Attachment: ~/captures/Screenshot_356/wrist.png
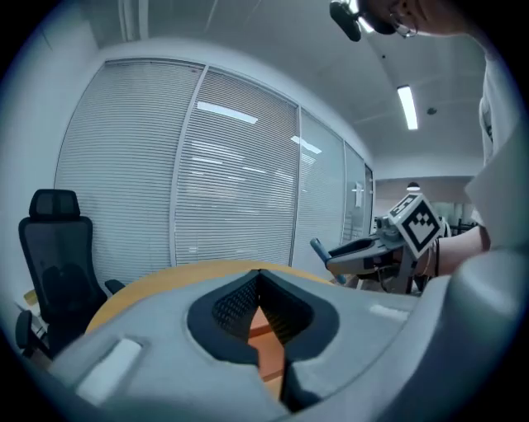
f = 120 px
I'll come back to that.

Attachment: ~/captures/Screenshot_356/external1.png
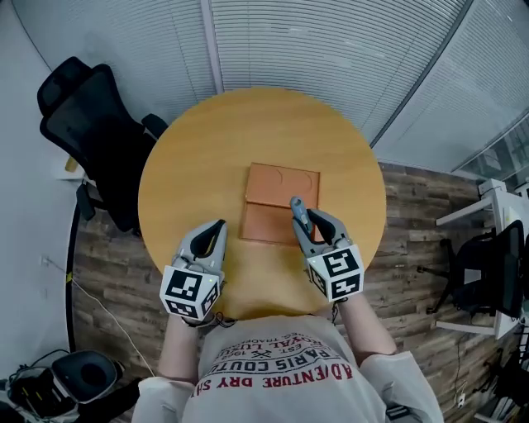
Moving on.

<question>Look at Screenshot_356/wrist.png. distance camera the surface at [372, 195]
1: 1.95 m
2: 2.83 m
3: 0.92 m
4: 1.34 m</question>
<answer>2</answer>
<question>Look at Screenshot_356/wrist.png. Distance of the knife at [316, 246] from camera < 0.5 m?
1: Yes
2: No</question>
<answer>1</answer>
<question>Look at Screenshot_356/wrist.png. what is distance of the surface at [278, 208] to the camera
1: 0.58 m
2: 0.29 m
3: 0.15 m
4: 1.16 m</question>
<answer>4</answer>
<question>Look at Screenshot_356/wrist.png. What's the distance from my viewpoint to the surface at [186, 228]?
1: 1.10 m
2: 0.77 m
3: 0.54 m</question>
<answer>2</answer>
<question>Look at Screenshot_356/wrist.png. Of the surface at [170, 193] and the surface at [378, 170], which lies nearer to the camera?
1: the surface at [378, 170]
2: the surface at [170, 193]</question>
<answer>2</answer>
